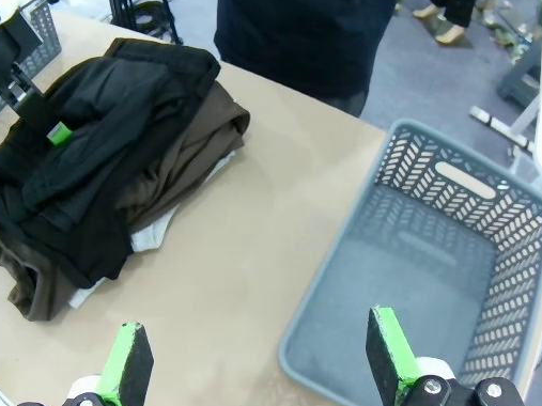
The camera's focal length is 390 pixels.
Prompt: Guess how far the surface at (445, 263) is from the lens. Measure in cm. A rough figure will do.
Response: That's 47 cm.

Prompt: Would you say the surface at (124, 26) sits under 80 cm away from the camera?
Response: No

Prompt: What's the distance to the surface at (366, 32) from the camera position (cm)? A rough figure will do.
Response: Close to 60 cm.

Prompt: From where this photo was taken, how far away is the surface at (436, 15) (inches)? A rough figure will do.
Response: Depth: 83 in.

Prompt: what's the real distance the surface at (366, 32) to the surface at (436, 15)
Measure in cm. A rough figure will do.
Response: About 197 cm.

